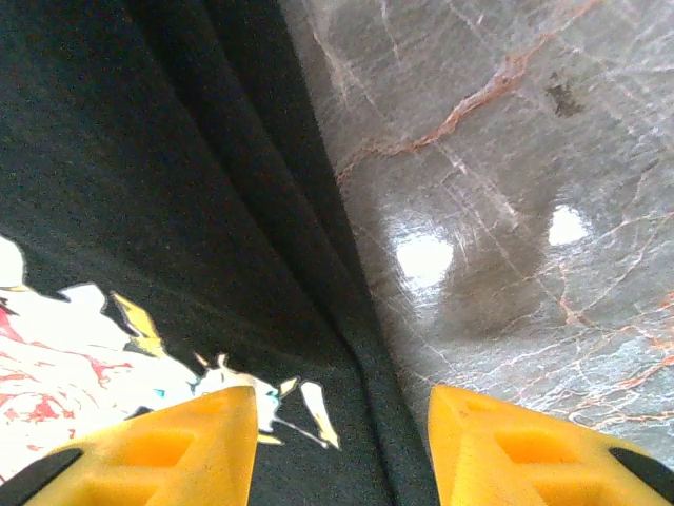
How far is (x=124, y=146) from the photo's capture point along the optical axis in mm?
73

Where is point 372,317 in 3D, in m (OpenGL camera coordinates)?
(0.007, -0.016, -0.096)

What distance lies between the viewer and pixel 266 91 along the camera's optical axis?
0.241ft

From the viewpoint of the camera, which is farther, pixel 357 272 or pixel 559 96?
pixel 357 272

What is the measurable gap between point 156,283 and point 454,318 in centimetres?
6.8

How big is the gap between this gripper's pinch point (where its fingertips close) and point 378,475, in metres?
0.039

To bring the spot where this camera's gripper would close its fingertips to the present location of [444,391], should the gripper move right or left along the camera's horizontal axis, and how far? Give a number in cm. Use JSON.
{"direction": "right", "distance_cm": 2.1}

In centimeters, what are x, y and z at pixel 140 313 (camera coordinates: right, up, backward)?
(-4.4, -1.4, -9.1)

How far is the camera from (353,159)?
0.085m

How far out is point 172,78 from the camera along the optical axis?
7.1 cm

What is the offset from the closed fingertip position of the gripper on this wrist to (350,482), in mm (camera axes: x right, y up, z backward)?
(2, -33, -26)

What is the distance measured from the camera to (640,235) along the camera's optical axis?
0.261 ft

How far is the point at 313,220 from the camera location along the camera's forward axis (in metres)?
0.082

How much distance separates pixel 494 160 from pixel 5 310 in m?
0.111

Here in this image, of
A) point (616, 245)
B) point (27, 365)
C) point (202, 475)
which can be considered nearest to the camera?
point (202, 475)

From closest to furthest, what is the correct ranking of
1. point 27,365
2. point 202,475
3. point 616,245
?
point 202,475 < point 616,245 < point 27,365

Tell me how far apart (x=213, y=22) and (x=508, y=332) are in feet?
0.296

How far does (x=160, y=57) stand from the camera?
70mm

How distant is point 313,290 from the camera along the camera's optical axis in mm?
88

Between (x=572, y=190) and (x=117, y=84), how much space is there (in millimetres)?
84

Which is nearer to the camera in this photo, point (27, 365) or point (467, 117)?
point (467, 117)

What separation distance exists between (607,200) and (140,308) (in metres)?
0.098

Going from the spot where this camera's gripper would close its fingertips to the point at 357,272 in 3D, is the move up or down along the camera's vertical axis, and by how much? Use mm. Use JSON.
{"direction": "up", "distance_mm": 30}

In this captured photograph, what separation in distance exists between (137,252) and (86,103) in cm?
2.8

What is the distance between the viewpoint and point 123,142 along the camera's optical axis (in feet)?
0.238

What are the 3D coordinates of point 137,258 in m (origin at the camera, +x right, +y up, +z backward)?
(-0.041, -0.002, -0.083)

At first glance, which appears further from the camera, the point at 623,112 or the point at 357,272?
the point at 357,272
